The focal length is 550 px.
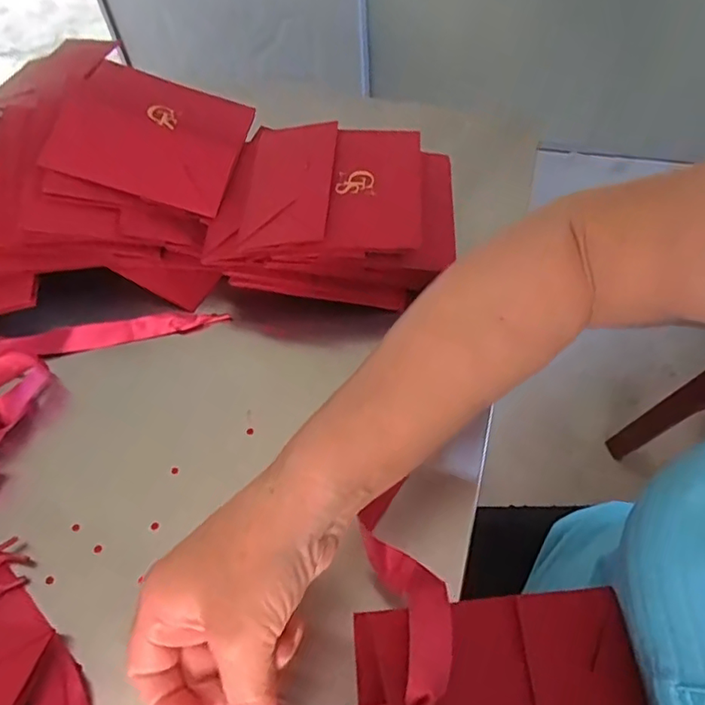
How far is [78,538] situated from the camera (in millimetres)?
346

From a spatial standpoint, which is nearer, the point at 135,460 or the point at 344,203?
the point at 135,460

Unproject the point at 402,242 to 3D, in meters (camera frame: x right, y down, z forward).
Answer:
(0.037, -0.081, 0.402)

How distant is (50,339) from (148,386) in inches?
4.24

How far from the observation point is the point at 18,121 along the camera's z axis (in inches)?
18.37

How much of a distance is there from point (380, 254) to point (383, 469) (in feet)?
0.628

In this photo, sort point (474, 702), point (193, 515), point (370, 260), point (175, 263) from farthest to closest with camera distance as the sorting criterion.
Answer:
point (175, 263) → point (370, 260) → point (193, 515) → point (474, 702)

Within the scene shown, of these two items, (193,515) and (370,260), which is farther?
(370,260)

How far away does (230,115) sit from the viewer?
1.625ft

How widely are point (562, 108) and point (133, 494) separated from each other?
0.555m

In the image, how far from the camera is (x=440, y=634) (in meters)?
0.231

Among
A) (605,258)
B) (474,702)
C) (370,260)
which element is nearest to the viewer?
(474,702)

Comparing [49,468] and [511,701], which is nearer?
[511,701]

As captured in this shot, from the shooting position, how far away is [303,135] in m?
0.470

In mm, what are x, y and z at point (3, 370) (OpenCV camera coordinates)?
(-263, 14, 412)

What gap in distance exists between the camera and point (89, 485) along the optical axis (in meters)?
0.367

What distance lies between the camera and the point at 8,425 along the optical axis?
1.282ft

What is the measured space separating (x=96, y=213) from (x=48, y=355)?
12.0 centimetres

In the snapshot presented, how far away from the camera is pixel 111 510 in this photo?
356 mm

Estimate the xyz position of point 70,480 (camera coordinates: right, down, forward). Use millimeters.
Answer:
(-192, 87, 372)

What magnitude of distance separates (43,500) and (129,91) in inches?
14.00

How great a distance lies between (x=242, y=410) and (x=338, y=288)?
0.121m

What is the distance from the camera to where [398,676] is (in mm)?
219
